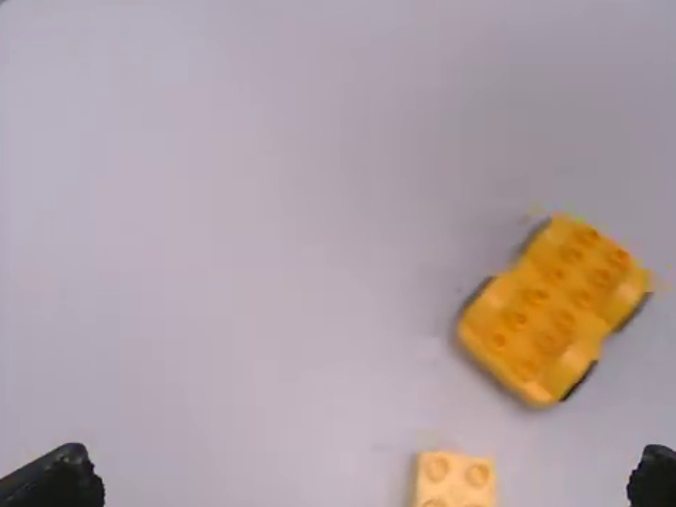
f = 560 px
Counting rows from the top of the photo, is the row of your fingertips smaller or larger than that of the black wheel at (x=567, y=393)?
Larger.
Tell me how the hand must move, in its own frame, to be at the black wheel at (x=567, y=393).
Right 3.7 in, down 3.5 in, forward 5.3 in.
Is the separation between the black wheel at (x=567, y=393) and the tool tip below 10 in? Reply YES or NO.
YES.
